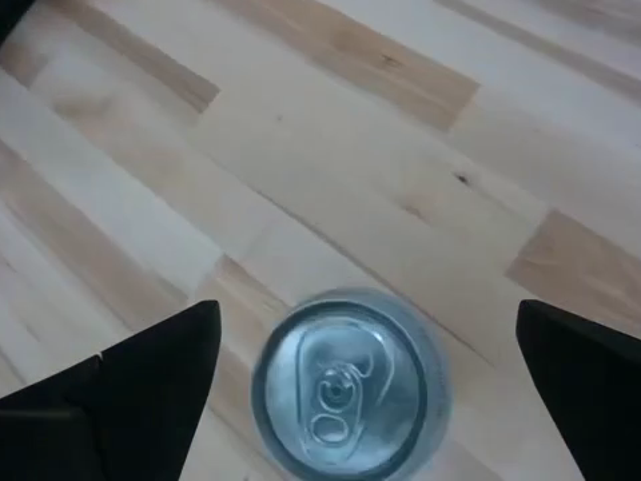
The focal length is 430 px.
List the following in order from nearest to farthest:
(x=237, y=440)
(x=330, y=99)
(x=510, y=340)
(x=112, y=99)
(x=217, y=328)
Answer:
1. (x=217, y=328)
2. (x=510, y=340)
3. (x=237, y=440)
4. (x=330, y=99)
5. (x=112, y=99)

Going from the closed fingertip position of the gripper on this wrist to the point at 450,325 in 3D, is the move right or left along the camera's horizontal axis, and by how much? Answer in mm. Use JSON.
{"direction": "right", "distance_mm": 58}

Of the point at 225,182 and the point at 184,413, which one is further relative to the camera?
the point at 225,182

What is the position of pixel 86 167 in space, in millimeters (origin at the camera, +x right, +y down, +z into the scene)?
(-180, -56, 335)

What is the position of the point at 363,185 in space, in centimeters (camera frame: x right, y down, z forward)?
(2.7, -3.4, 26.8)

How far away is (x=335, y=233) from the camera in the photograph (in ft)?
0.869

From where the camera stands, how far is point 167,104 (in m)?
0.327

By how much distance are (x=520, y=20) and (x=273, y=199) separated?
19.1cm

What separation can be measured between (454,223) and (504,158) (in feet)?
0.157

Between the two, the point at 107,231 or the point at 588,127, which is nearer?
the point at 588,127

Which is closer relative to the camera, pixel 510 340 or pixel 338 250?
pixel 510 340

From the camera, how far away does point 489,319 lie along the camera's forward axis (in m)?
0.228

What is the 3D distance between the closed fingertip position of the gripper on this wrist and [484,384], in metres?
0.144

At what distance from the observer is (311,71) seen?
299 mm

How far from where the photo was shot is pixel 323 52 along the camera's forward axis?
30.0 centimetres

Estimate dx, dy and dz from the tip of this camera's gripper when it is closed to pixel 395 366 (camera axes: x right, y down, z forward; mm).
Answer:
(10, 17, 16)

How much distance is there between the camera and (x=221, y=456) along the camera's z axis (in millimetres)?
250

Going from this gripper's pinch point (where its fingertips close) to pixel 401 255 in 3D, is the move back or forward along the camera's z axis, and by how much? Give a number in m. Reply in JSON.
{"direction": "forward", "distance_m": 0.141}

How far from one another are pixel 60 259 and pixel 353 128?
232 mm

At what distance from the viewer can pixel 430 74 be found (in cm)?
27.4

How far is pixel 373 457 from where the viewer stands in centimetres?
12.7

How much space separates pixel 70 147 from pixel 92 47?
9.2 cm

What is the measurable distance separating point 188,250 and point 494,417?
0.209 meters

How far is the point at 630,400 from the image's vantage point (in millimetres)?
70

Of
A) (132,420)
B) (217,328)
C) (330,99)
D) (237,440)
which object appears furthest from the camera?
(330,99)

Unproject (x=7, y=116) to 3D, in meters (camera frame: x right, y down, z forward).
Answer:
(-0.269, -0.106, 0.375)
